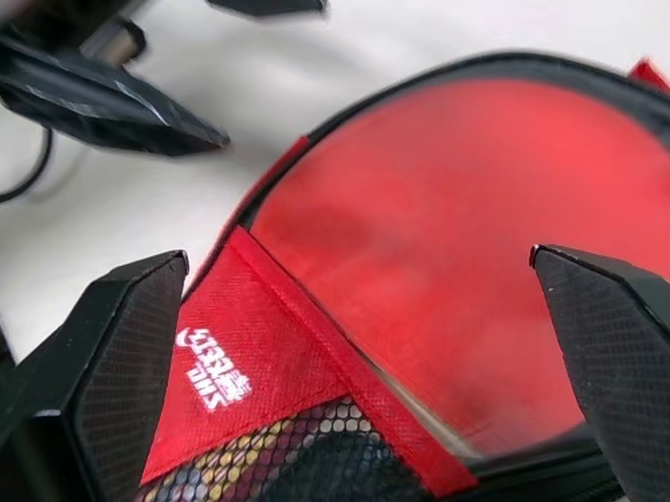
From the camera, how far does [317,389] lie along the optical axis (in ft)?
0.55

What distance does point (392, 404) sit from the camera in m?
0.16

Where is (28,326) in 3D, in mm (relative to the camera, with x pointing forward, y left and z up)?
(233, 138, -34)

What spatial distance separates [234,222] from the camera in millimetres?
217

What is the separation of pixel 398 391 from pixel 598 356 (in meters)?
0.09

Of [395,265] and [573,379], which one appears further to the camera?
[395,265]

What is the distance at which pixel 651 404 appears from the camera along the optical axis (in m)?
0.07

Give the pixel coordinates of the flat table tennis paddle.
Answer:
(485, 250)

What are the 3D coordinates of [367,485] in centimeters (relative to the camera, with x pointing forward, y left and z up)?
(15.3, -0.9, -6.6)

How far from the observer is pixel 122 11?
18.4 cm

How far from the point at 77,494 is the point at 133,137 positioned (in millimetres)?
96

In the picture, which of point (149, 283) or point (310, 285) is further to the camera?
point (310, 285)

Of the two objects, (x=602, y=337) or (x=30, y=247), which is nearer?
(x=602, y=337)

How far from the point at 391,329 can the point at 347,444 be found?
0.04 m

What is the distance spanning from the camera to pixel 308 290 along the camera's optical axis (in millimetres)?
192

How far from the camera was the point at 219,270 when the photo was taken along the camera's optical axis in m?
0.20

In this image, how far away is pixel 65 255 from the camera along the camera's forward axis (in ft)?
0.81

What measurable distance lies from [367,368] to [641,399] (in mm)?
101
